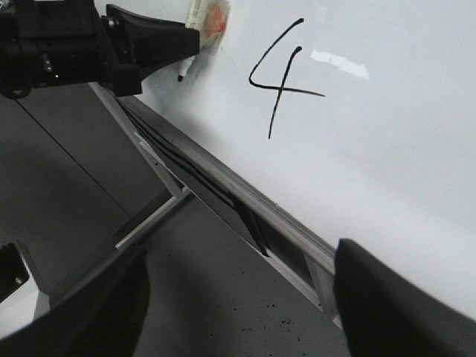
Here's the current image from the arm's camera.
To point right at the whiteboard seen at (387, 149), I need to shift 96 mm right and 1 mm up.
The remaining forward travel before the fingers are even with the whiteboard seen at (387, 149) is 128 mm.
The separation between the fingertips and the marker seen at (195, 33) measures 259 mm.
